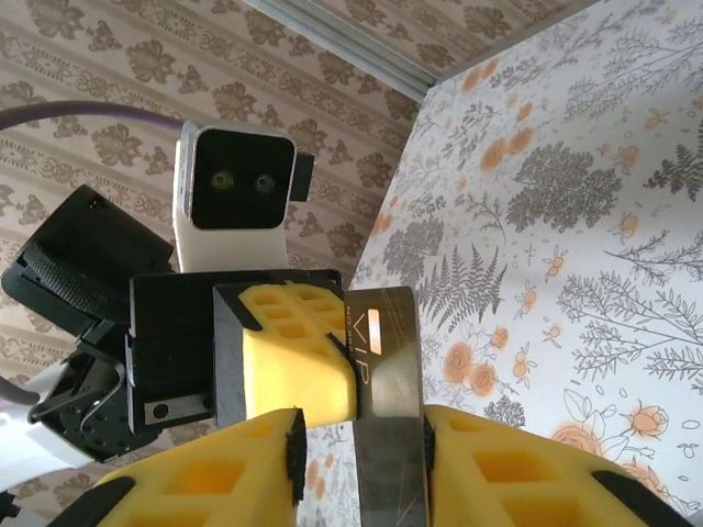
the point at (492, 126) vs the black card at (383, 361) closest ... the black card at (383, 361)
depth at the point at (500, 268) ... 40.8 centimeters
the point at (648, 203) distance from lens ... 29.2 centimeters
